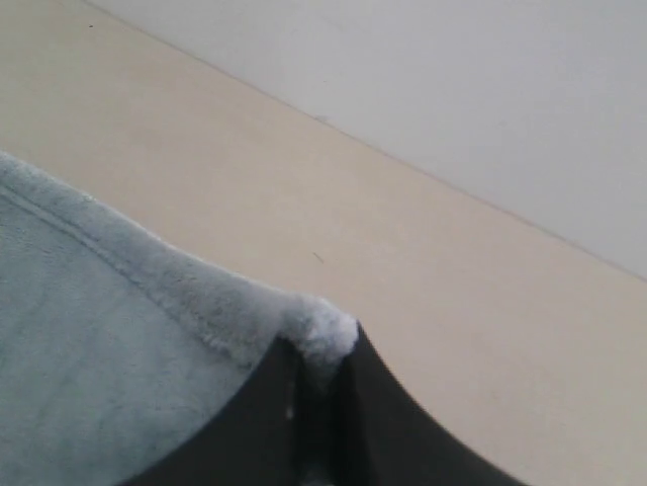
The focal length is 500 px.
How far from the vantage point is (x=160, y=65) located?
0.76 metres

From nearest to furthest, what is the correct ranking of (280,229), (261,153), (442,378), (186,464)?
(186,464) < (442,378) < (280,229) < (261,153)

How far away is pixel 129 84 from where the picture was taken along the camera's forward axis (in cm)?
71.5

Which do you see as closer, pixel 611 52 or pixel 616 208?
pixel 611 52

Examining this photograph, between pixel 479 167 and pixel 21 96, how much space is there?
0.62 m

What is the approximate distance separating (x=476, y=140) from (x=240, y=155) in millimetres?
321

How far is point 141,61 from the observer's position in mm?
756

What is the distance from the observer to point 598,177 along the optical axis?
63.5 cm

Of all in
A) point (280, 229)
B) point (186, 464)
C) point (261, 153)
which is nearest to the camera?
point (186, 464)

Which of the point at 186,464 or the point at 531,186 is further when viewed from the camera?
the point at 531,186

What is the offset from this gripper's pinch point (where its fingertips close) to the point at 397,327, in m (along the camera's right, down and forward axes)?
(0.084, 0.084, 0.432)

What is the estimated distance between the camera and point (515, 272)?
0.65 m

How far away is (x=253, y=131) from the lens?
711mm

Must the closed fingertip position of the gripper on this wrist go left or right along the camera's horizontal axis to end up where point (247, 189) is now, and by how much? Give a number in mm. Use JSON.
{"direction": "left", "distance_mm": 95}

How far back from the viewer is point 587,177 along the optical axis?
64.2cm

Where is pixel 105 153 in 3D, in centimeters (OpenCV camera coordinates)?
(-26.7, -8.5, 61.9)

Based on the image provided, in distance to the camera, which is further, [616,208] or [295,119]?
[295,119]

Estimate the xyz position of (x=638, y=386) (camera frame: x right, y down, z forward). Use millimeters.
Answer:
(362, 187, 575)

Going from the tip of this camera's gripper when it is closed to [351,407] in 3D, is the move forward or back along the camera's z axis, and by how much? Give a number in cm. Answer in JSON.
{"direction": "back", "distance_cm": 4.0}

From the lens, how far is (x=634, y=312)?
2.134ft

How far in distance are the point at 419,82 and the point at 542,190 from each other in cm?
22.4

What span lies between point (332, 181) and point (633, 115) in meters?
0.36

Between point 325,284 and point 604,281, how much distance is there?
390 mm

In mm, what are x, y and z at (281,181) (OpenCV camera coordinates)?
(-53, -54, 658)

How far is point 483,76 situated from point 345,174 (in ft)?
0.71

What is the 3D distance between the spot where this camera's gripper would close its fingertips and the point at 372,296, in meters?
0.46

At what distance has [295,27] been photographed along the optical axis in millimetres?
696
